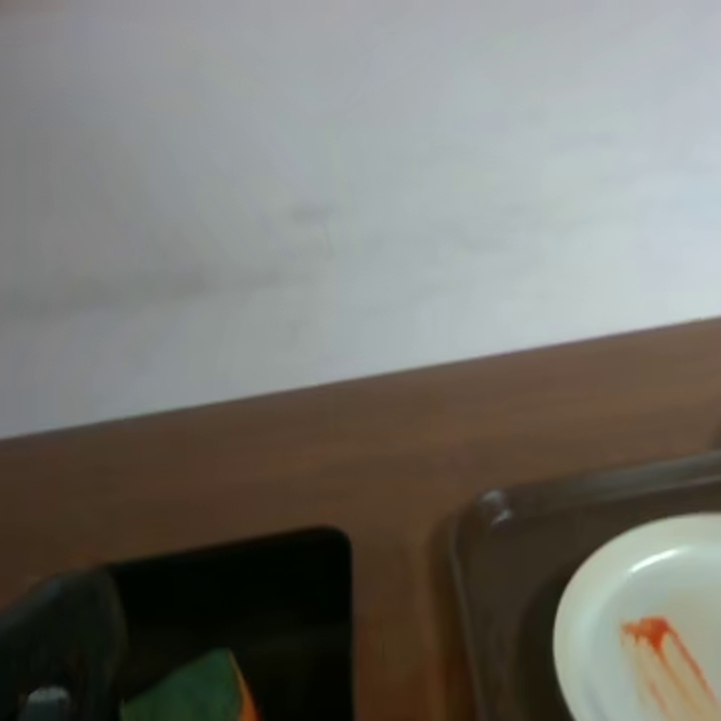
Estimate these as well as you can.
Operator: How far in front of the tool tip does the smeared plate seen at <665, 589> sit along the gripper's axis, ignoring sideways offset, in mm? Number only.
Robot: 198
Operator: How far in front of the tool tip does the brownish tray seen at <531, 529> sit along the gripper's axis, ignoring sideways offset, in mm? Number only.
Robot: 262
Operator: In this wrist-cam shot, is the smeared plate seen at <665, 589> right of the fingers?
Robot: yes
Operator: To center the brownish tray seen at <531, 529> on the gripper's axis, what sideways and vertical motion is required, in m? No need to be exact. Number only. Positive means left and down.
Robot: -0.06, 0.21
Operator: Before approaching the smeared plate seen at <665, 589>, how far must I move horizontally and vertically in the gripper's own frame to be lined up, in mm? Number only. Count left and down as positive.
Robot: -123, 201
